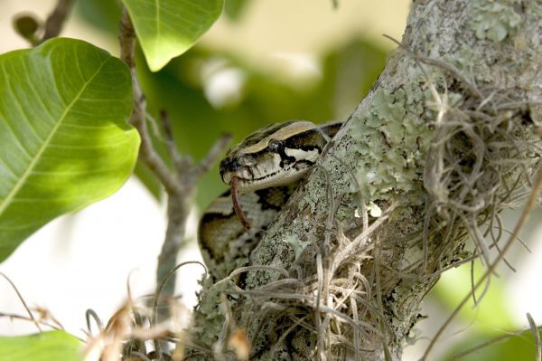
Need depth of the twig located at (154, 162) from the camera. 85.6 cm
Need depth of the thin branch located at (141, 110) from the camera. 80.5 cm
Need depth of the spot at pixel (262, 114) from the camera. 108.7 cm
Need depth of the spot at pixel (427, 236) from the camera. 66.3 cm
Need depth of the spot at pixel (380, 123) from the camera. 66.3 cm
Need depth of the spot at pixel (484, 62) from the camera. 63.9 cm
